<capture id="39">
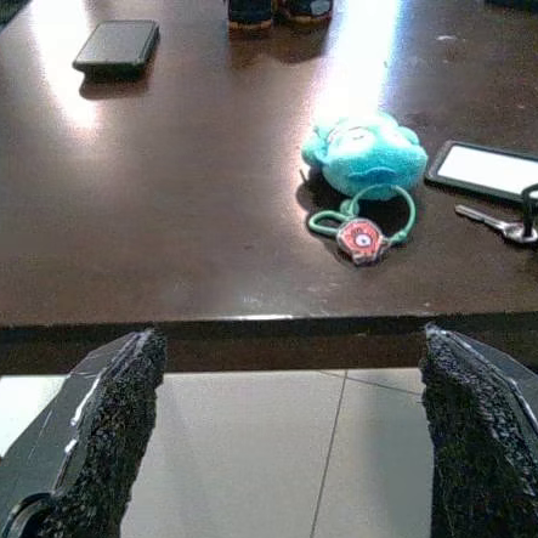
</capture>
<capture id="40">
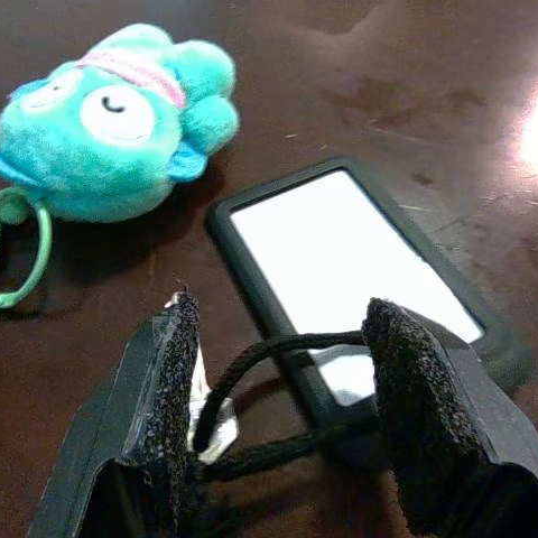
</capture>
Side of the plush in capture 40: left.
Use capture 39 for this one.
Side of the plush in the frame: right.
